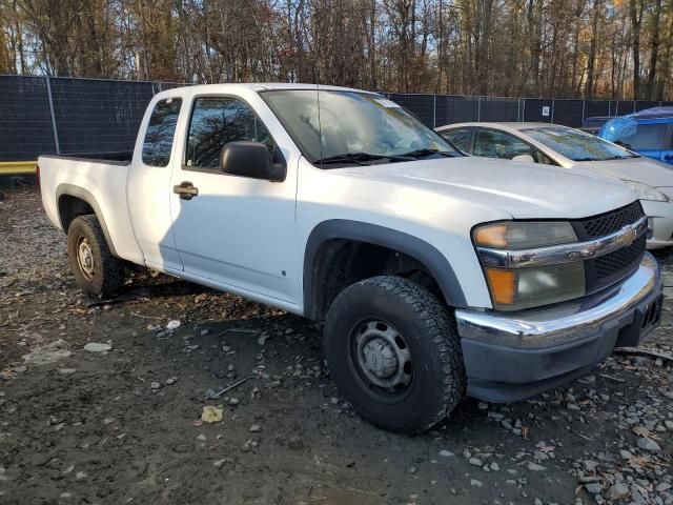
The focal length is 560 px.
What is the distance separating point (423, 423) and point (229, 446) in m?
1.00

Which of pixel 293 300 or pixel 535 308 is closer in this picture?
pixel 535 308

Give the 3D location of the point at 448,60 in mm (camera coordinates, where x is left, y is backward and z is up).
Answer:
(-5062, -25469, 8675)

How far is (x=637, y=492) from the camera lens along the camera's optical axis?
97.8 inches

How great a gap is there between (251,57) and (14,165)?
8126 mm

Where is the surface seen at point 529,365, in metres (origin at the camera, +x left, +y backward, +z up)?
(-0.84, -2.47, -0.49)

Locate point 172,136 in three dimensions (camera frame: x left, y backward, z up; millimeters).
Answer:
(1235, -4254, 877)

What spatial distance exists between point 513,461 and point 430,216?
4.13ft

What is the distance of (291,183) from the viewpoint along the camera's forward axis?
3311 mm

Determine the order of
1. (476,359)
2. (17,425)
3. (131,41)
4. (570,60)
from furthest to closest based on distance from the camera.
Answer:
1. (570,60)
2. (131,41)
3. (17,425)
4. (476,359)

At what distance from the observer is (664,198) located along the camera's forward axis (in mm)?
5898

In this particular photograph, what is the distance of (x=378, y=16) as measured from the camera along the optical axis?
22047mm

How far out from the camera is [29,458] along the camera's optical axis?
280cm

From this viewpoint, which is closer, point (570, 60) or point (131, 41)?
point (131, 41)

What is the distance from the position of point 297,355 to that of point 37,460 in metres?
1.73

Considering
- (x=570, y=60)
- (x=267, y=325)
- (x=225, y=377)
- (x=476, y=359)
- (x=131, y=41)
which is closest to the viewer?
(x=476, y=359)

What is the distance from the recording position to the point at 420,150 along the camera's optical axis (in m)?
3.87

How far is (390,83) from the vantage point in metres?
23.0

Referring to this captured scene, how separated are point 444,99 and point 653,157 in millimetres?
10047

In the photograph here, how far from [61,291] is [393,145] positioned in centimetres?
373

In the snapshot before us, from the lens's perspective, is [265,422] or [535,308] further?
[265,422]

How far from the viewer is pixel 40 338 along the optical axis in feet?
14.4

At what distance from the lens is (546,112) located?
20812 millimetres
